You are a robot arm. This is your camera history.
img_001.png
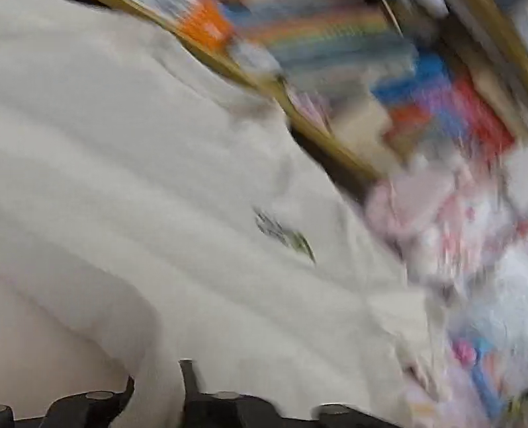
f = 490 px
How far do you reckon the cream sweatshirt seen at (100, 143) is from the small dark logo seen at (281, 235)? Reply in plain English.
About 18.6 cm, straight-line.
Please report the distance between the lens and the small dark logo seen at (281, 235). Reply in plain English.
44.8 cm or so.
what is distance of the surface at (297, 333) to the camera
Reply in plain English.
It's roughly 36.9 cm from the lens.
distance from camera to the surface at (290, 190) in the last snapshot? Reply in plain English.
About 53.1 cm from the camera.
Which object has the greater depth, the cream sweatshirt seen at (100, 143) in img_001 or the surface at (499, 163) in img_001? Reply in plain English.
The surface at (499, 163) in img_001, by depth.
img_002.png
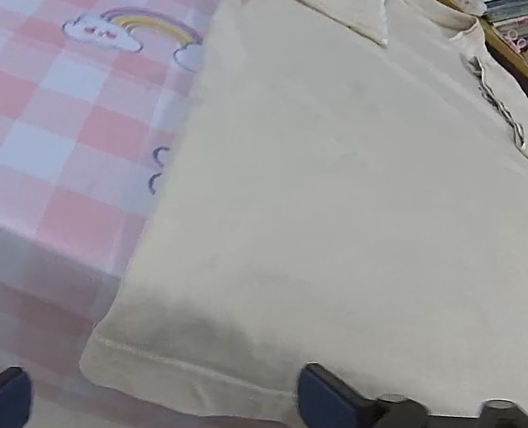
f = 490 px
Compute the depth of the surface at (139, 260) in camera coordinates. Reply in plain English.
About 16.3 cm.
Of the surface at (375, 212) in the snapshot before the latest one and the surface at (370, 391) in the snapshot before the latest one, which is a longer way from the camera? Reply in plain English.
Looks like the surface at (375, 212) in the snapshot before the latest one.
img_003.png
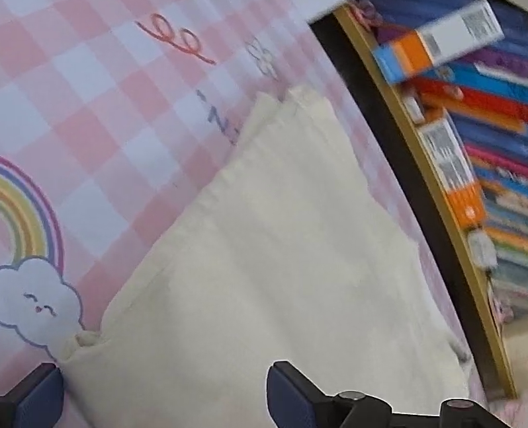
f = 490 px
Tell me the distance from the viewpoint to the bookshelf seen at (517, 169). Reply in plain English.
That's 57.5 cm.
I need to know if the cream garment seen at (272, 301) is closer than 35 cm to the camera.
Yes
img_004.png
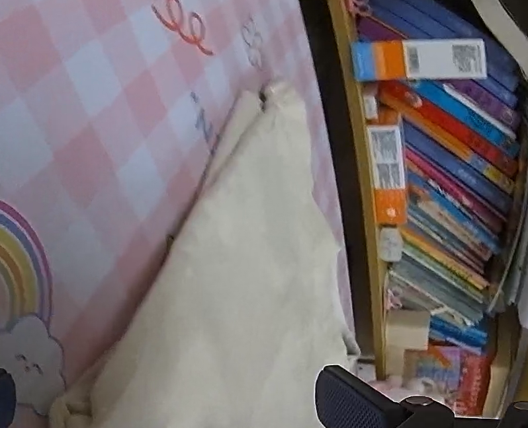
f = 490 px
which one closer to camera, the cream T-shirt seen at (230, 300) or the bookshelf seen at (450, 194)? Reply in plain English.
The cream T-shirt is nearer the lens.
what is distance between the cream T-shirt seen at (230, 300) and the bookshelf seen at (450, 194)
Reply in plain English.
I get 44.7 cm.
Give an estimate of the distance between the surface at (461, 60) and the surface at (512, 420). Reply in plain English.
It's about 45.4 cm.
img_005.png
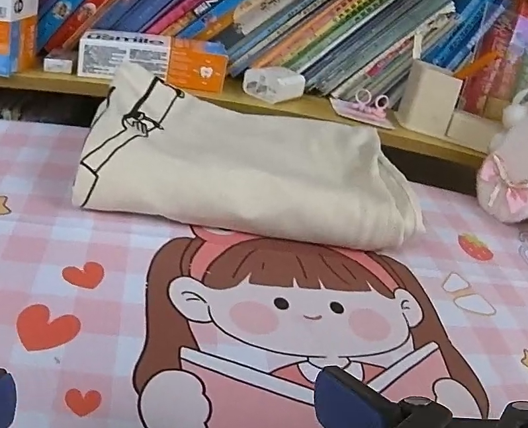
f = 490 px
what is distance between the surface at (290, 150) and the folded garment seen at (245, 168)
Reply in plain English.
They're about 6.9 cm apart.
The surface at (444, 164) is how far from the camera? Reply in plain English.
54.4 cm, roughly.
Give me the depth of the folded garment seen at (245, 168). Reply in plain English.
Estimated at 33.0 cm.
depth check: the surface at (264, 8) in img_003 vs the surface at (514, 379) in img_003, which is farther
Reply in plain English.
It would be the surface at (514, 379) in img_003.
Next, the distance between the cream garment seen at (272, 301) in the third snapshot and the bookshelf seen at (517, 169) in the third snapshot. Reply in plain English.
Straight line: 46.9 cm.
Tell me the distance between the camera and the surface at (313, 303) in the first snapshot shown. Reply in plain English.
It's 41.3 cm away.
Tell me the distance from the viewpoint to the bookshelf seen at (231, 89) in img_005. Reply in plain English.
Approximately 48.6 cm.
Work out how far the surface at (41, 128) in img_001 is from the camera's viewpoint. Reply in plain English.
Depth: 30.2 cm.
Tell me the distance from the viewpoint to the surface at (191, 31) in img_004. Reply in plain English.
Approximately 27.1 cm.
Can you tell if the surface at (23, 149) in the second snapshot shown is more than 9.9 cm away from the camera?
Yes
